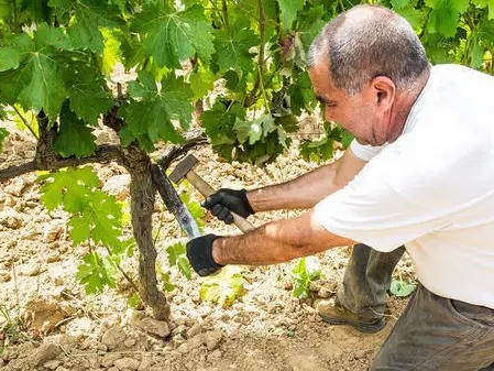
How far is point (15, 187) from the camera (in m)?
4.324
